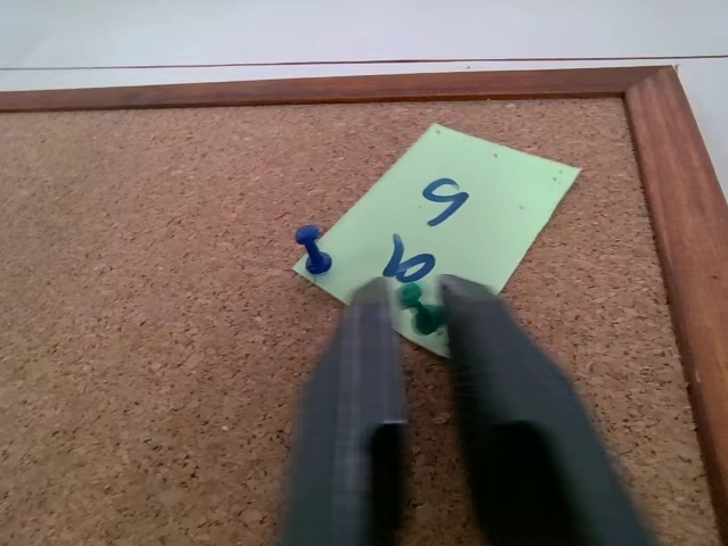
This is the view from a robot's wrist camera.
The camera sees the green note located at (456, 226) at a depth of 13.3 cm.
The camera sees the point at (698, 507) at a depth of 8.3 cm.
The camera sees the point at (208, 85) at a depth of 21.1 cm.
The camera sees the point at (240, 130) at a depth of 18.7 cm.
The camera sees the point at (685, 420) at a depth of 9.3 cm.
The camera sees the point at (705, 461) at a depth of 8.7 cm.
